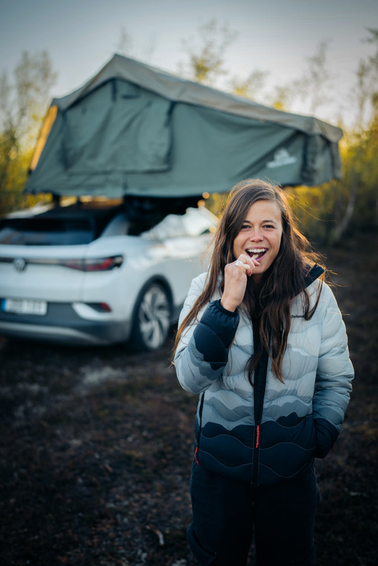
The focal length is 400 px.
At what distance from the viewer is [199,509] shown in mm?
1454

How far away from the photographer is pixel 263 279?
153 cm

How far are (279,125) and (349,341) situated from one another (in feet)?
8.90

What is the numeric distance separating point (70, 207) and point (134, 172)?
34.1 inches

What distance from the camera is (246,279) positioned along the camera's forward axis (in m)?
1.31

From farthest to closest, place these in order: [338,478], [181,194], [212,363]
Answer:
[181,194] → [338,478] → [212,363]

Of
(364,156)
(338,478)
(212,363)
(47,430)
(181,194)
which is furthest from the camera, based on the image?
(364,156)

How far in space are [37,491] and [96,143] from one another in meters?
3.60

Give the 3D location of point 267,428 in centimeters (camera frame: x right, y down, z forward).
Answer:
(27, 50, 138)

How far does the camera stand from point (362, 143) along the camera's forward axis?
12145mm

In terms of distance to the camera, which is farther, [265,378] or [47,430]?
[47,430]

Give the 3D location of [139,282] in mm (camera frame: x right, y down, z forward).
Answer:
(-521, -6, 4160)

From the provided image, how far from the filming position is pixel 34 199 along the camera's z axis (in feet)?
23.6

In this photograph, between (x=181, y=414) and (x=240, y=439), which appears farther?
(x=181, y=414)

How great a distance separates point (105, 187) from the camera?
449 centimetres

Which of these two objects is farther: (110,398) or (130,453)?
(110,398)

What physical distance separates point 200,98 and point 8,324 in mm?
3105

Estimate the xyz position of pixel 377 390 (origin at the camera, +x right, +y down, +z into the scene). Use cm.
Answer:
(174, 100, 367)

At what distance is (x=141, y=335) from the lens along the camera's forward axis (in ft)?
14.0

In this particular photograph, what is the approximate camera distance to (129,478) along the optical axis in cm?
257

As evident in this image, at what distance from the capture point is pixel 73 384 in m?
3.78

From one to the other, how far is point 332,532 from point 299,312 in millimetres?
1451

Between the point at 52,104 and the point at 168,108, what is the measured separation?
1.53 metres
